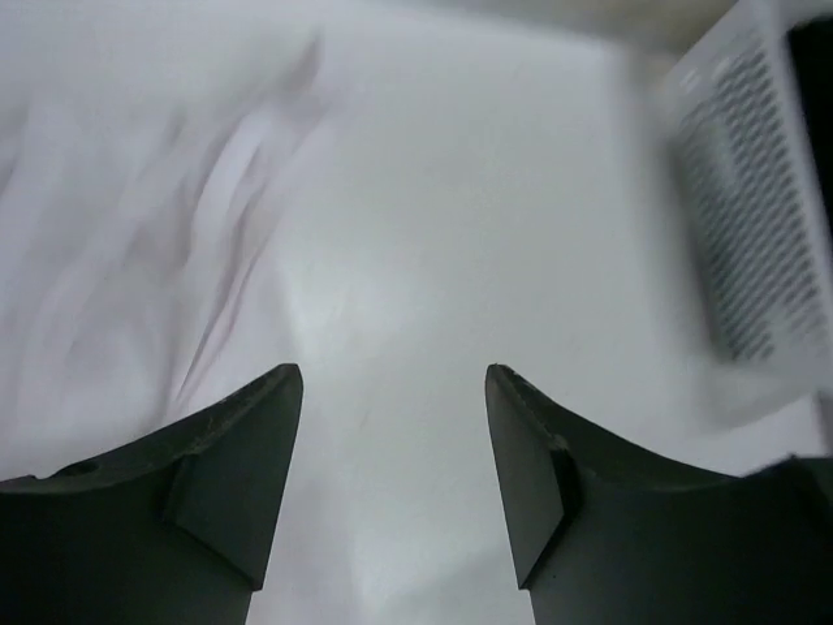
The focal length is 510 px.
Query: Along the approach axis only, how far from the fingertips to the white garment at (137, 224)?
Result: 10.0 cm
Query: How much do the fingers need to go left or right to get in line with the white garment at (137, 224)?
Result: 12.0 cm to the left
